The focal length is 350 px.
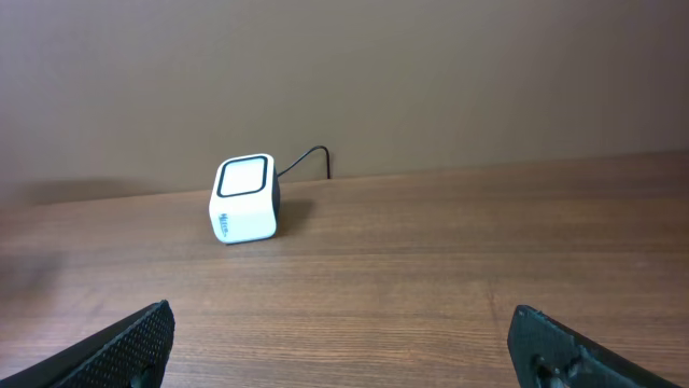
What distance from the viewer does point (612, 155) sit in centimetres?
56.2

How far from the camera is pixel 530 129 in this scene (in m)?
0.56

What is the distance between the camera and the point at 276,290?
395 mm

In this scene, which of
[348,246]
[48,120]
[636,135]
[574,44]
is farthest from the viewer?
[48,120]

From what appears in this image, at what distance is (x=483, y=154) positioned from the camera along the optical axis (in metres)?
0.59

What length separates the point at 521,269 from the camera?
365 millimetres

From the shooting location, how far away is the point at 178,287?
426 millimetres

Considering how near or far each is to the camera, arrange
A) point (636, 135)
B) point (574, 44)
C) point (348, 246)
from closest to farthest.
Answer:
point (348, 246), point (574, 44), point (636, 135)

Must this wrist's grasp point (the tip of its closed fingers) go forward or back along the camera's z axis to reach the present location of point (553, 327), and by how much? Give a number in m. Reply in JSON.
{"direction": "back", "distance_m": 0.018}

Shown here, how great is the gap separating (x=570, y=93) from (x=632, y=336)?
38.1cm

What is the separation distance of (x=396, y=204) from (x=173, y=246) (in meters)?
0.34

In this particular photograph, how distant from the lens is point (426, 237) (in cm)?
44.1

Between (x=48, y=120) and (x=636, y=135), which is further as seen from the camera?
(x=48, y=120)

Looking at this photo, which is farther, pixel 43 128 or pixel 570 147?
pixel 43 128

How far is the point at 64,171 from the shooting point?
0.72 m

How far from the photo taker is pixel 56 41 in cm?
59.2

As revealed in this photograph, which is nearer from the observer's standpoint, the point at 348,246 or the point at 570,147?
the point at 348,246

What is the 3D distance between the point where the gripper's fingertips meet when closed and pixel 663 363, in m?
0.30

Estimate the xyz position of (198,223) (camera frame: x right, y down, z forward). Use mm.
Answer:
(-233, 50, 570)

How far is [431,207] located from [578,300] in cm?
22.1

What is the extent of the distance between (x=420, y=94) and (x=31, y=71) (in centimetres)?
69.0

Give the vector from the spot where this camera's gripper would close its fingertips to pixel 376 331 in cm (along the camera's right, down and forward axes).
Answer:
(3.3, 9.3, 22.7)

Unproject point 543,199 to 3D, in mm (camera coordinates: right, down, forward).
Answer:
(278, 9, 478)

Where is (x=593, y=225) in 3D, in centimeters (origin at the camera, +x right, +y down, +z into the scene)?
(30.0, 3.9, 41.1)

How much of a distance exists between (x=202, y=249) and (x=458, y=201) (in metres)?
0.37

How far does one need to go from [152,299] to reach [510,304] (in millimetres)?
394

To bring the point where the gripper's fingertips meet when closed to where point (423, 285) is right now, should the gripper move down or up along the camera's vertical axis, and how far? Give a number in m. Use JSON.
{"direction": "down", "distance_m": 0.062}
